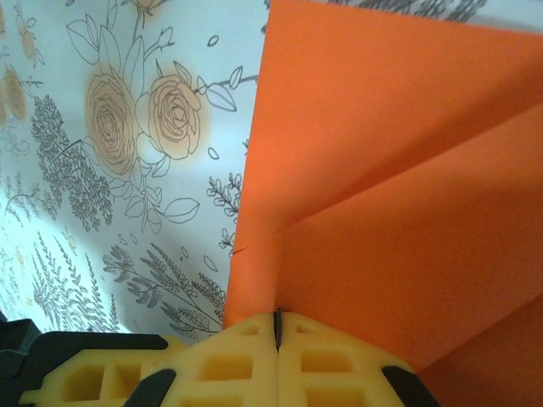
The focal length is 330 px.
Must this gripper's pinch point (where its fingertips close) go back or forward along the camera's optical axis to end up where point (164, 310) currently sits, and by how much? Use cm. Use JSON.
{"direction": "forward", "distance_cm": 4.4}

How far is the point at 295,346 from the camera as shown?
0.231 ft

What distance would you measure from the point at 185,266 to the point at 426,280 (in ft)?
0.271

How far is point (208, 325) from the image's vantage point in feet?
0.391

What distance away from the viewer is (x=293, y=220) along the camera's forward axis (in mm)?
81

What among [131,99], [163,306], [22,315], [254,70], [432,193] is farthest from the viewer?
[22,315]

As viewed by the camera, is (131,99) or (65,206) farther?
(65,206)

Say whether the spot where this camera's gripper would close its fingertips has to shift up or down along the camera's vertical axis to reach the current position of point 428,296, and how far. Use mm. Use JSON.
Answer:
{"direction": "up", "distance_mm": 17}

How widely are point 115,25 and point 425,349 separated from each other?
13.2 centimetres

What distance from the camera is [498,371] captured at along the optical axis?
0.061 meters

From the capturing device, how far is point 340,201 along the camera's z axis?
0.237 feet

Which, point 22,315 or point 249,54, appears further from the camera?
point 22,315

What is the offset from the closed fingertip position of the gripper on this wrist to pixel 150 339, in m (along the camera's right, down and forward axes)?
(-0.043, 0.011, 0.019)

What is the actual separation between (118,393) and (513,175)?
0.370 feet

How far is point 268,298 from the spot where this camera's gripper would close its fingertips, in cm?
0.9

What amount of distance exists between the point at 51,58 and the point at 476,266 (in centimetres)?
18.0

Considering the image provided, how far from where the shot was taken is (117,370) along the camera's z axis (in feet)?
0.331

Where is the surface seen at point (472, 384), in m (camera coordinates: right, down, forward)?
(0.039, 0.036, 0.064)

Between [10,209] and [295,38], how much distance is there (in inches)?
10.91

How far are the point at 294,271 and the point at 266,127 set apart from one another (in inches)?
1.45

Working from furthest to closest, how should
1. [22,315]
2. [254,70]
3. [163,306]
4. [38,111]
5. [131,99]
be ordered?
[22,315]
[38,111]
[163,306]
[131,99]
[254,70]

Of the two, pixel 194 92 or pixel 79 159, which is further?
pixel 79 159

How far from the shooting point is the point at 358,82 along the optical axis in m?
0.063

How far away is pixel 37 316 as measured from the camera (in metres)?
0.278

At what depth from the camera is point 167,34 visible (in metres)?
0.096

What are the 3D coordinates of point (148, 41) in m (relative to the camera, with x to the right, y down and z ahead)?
(-0.039, -0.051, 0.102)

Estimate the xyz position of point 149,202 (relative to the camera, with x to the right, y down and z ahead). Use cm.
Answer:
(-4.7, 0.0, 12.4)
